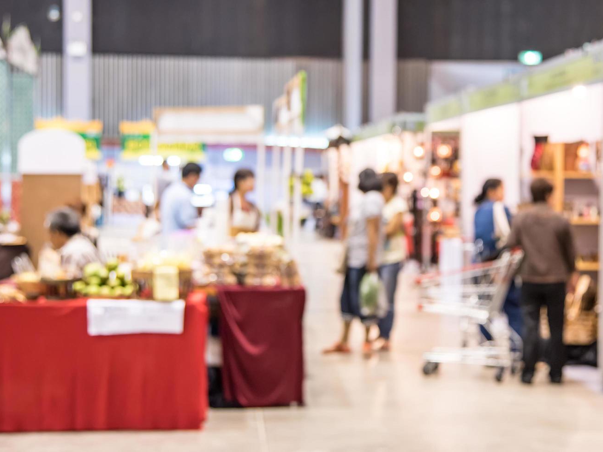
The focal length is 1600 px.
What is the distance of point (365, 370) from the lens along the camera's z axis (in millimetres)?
12128

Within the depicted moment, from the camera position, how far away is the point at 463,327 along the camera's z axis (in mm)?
12028

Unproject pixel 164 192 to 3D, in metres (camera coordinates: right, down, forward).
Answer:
(-1.33, -0.32, 15.56)

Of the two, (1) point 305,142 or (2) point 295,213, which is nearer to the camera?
(2) point 295,213

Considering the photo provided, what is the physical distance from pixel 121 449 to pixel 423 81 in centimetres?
3505

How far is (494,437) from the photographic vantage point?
29.0 ft

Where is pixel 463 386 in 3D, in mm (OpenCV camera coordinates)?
(1127, 1115, 11099)

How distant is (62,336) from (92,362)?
214 mm

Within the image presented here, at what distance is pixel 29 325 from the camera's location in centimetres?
856

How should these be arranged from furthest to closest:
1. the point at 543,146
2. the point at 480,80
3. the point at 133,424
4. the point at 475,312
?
the point at 480,80
the point at 543,146
the point at 475,312
the point at 133,424

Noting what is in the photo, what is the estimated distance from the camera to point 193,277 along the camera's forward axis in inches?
384

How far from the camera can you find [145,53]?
1698 inches

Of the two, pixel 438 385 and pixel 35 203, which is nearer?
pixel 438 385

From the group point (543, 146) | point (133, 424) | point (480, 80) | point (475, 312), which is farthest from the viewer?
point (480, 80)

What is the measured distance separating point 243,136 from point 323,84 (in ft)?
96.4

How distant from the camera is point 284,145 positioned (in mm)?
12735

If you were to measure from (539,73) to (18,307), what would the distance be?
18.8 ft

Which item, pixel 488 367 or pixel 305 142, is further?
pixel 305 142

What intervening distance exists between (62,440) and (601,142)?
462cm

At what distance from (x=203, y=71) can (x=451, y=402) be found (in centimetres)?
3368

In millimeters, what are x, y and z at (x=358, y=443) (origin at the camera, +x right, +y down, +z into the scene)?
(307, 1168, 8576)

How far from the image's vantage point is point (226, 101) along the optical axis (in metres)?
44.0

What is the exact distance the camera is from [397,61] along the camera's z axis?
4262 centimetres
